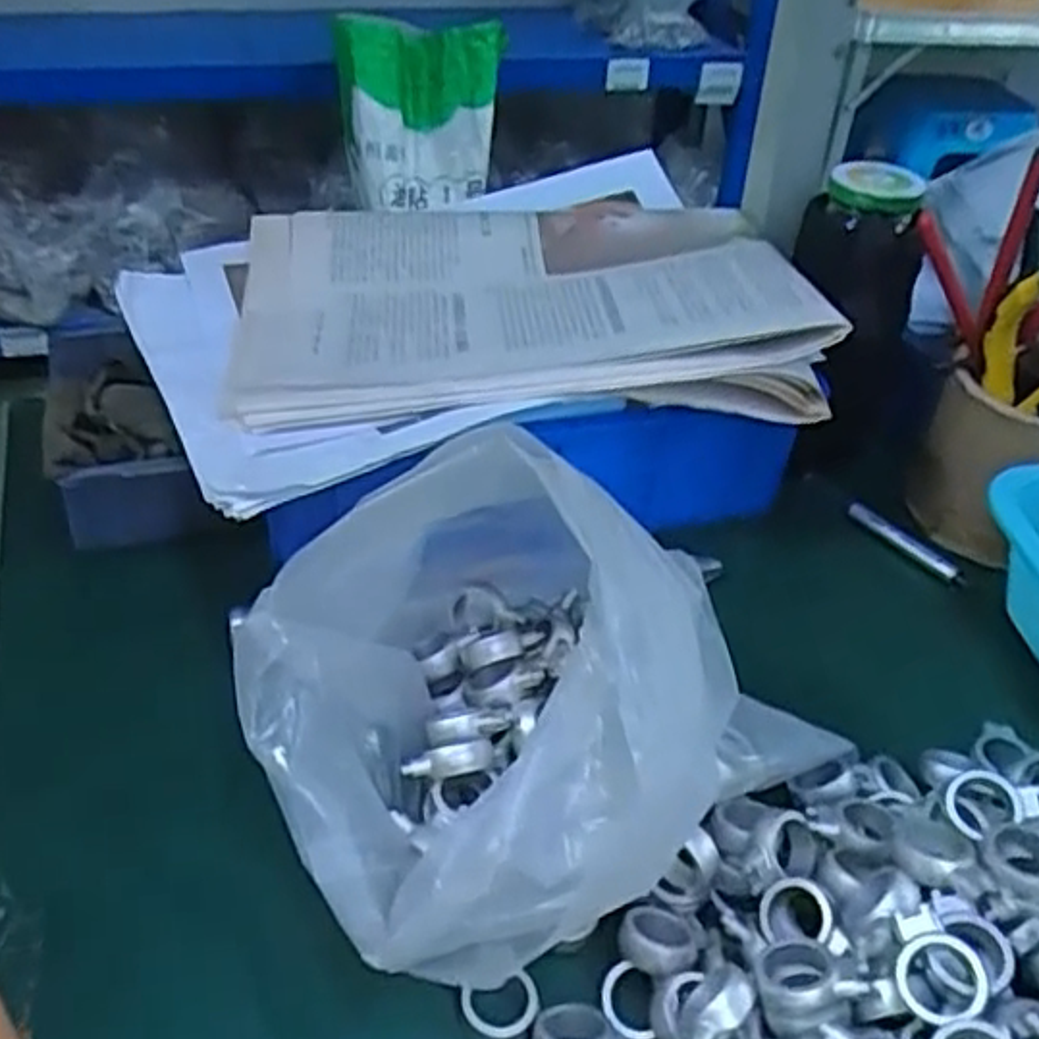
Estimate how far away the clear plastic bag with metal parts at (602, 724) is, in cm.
38.0
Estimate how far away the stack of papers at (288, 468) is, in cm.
56.5
